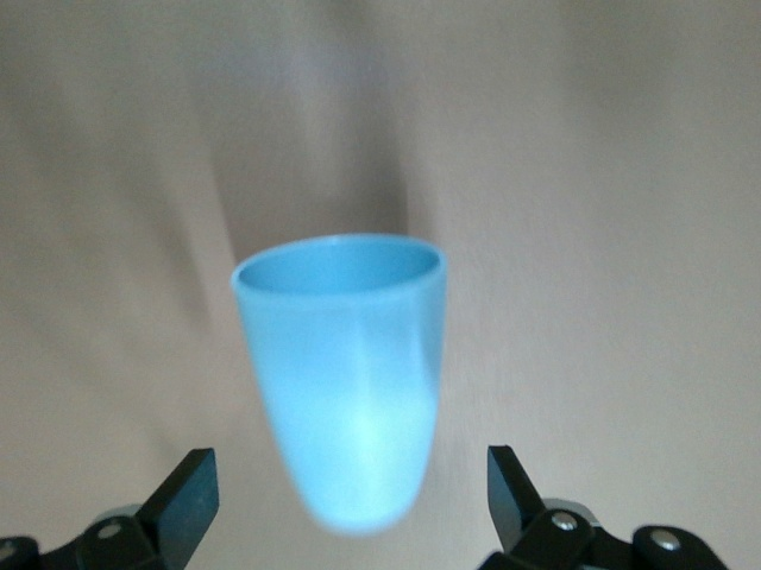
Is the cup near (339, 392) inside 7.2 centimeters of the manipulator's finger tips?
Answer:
Yep
